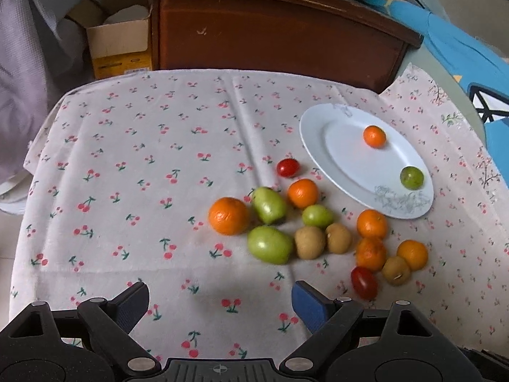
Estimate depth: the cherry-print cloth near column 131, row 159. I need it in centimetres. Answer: That's 26 centimetres.
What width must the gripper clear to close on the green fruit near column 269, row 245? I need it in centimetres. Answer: Roughly 4 centimetres.
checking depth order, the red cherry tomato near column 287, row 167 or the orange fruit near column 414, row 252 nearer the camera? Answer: The orange fruit is in front.
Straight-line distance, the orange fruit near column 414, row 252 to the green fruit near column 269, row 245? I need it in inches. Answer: It comes to 6 inches.
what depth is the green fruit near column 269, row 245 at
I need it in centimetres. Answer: About 20 centimetres from the camera.
